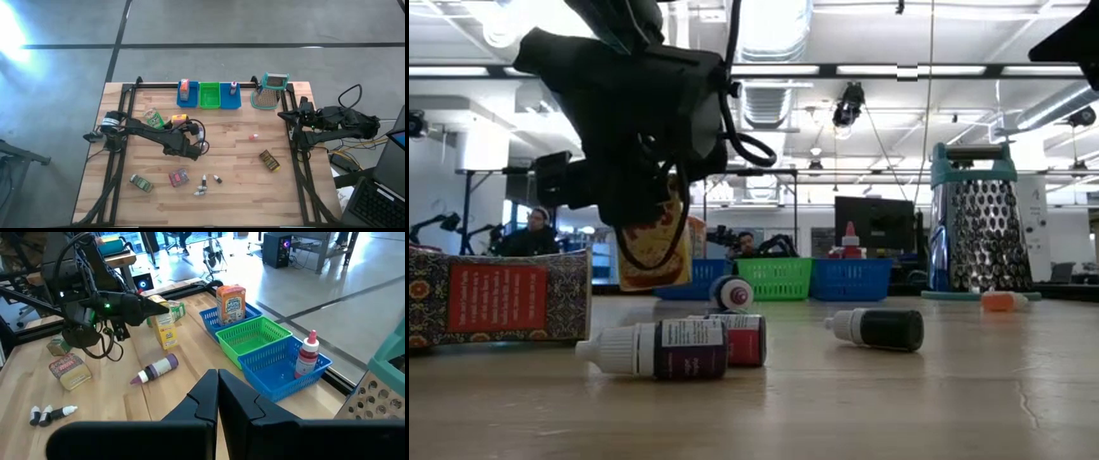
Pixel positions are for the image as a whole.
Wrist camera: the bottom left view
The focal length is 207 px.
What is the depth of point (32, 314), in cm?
288.7
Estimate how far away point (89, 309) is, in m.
0.410
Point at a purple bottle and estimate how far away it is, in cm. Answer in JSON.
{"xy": [156, 369], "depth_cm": 47.7}
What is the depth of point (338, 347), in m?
1.735
